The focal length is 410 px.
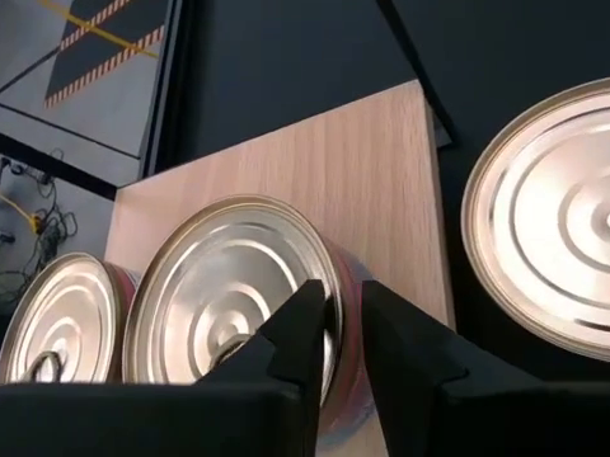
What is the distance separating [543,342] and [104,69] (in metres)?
2.766

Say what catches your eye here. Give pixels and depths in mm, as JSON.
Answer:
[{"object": "tin", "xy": [212, 305], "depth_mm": 135}]

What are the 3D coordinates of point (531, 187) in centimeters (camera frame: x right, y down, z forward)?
(7.4, -1.4, 13.4)

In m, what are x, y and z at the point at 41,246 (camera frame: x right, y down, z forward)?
(-1.400, 0.098, 2.166)

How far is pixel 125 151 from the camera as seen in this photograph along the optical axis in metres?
1.993

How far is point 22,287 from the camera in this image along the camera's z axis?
2.127 m

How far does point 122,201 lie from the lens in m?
0.254

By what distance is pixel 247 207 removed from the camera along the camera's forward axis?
13.2 cm

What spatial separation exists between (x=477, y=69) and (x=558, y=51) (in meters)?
0.034

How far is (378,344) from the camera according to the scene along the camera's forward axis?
0.090m

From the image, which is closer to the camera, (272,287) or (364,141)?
(272,287)

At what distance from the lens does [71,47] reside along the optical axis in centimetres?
279.4

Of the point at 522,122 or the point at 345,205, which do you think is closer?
the point at 522,122

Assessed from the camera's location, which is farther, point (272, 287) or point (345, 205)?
point (345, 205)

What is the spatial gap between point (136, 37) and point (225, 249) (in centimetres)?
263.1

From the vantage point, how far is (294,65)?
27.5 cm

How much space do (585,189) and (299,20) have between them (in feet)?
0.742

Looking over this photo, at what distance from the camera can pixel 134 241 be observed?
9.25 inches
